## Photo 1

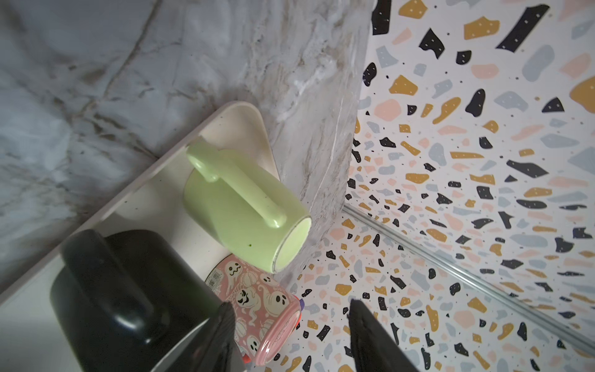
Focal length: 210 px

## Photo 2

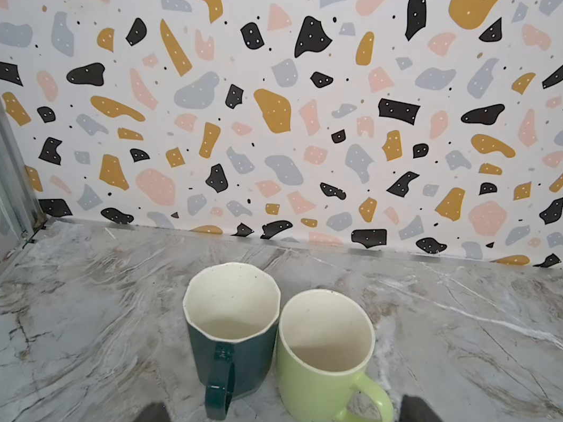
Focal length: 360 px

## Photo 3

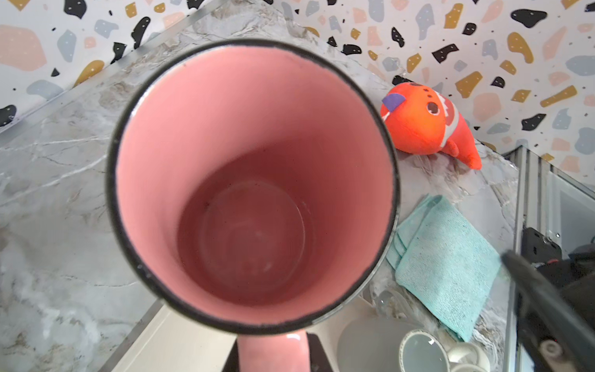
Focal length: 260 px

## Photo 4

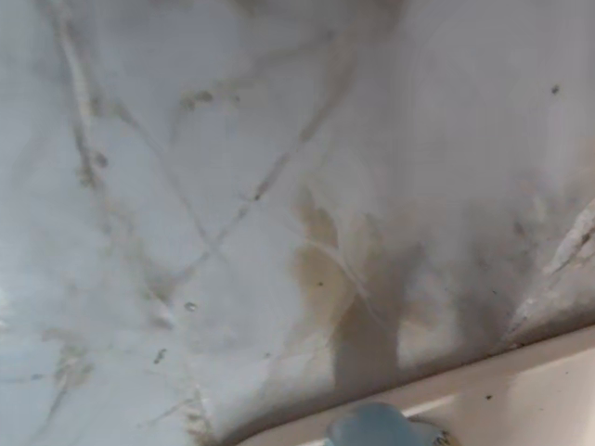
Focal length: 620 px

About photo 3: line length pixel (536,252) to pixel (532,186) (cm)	16.0
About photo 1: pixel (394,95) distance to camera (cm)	45.1
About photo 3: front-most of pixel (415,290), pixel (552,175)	pixel (415,290)
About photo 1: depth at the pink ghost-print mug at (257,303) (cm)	26.2
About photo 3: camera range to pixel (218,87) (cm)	9.9
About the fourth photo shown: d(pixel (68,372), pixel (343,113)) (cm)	8.2
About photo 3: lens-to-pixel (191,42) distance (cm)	49.2
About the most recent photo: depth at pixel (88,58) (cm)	12.4
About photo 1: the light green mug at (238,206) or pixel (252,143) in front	light green mug at (238,206)
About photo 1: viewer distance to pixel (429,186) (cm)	57.7
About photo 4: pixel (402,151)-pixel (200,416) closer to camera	pixel (402,151)
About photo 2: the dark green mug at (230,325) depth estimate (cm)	36.6
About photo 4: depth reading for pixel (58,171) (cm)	13.3
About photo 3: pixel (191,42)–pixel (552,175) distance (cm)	80.7
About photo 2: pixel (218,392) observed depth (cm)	26.3
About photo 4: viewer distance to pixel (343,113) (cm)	13.7
